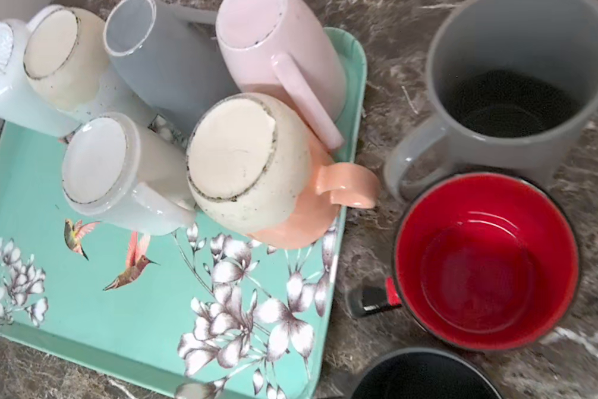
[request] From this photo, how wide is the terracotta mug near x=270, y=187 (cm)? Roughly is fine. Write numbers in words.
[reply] eight centimetres
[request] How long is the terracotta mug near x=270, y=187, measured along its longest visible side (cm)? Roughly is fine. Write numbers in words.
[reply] twelve centimetres
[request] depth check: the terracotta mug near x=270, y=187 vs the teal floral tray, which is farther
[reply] the teal floral tray
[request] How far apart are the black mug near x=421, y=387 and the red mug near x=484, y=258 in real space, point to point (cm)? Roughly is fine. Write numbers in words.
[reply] nine centimetres
